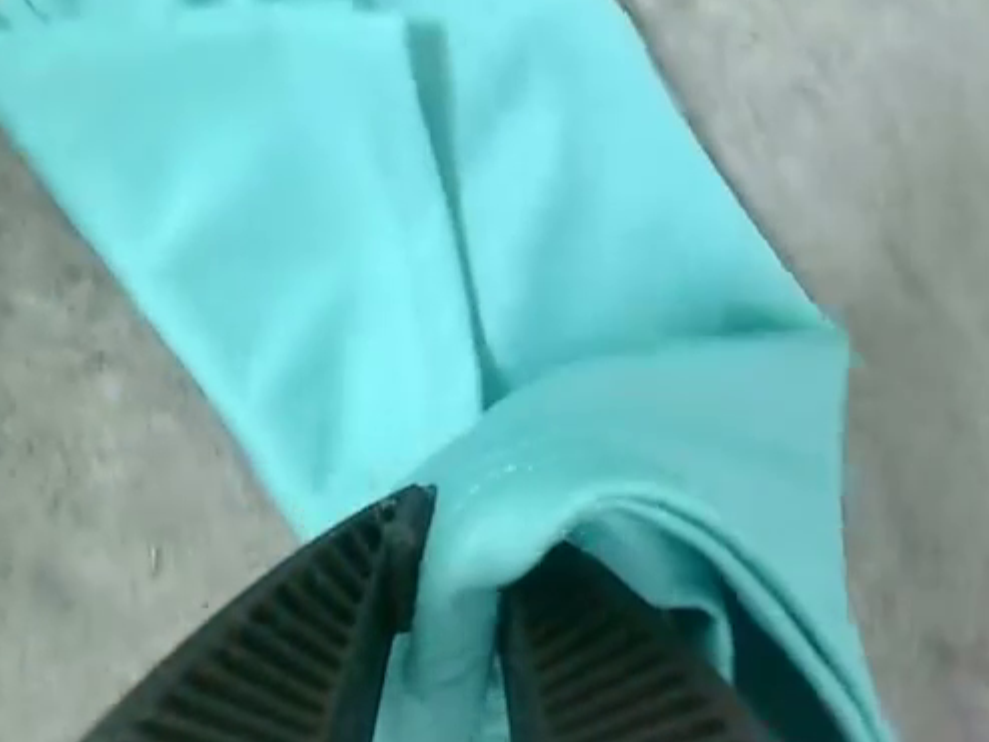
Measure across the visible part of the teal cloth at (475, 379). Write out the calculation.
Real span ≈ 13.8 cm
Opposite edges: (268, 487), (757, 235)
Span in pixels = √((757 - 268)² + (487 - 235)²) = 550 px
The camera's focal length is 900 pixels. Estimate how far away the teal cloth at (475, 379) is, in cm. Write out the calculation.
Depth = focal length × real span / span in pixels = 900 × 13.8 / 550 = 22.6 cm
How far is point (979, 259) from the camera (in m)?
0.247
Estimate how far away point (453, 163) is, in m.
0.212
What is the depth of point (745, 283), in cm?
22.8
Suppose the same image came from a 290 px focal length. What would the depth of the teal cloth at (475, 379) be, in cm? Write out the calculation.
Depth = focal length × real span / span in pixels = 290 × 13.8 / 550 = 7.3 cm
